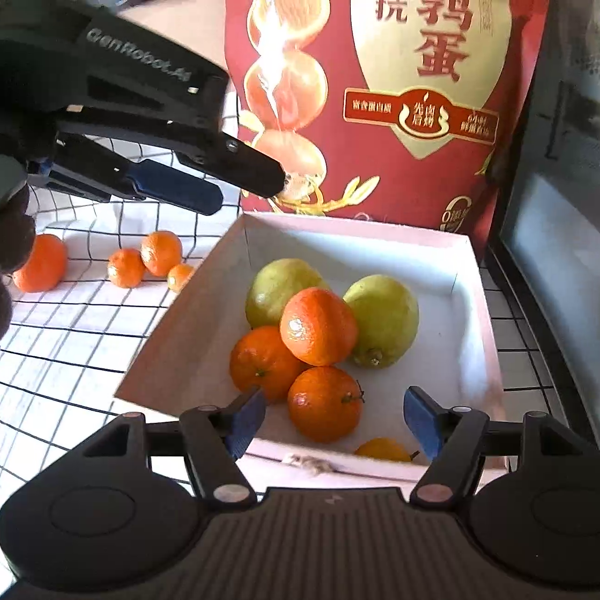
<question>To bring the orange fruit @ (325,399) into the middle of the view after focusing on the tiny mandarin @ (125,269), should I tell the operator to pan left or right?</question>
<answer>right</answer>
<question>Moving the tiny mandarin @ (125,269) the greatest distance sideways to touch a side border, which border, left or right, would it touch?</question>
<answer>right</answer>
